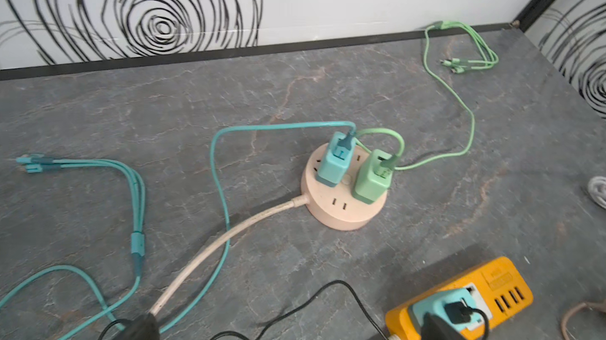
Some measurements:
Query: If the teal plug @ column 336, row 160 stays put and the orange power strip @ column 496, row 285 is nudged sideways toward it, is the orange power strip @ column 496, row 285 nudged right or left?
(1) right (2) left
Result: (2)
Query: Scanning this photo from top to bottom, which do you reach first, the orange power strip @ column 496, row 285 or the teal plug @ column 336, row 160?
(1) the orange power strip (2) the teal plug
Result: (2)
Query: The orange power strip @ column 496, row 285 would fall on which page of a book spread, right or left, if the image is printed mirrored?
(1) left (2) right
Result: (1)
